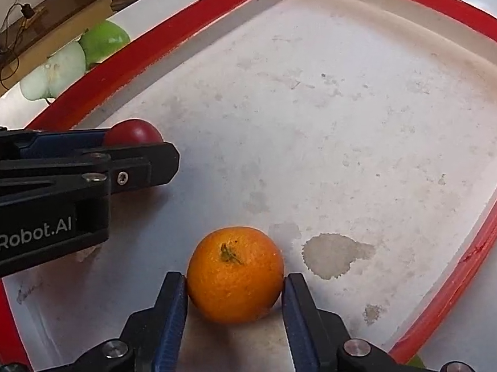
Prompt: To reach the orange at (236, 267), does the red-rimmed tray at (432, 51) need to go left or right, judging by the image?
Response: left

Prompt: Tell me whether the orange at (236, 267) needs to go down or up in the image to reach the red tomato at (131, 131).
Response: up

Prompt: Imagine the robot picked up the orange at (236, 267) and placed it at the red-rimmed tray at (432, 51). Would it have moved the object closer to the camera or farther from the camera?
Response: farther

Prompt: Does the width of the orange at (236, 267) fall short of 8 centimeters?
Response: yep

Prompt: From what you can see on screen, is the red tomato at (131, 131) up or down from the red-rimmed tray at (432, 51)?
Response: down

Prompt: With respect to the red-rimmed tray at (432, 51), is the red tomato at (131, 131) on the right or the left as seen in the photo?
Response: left

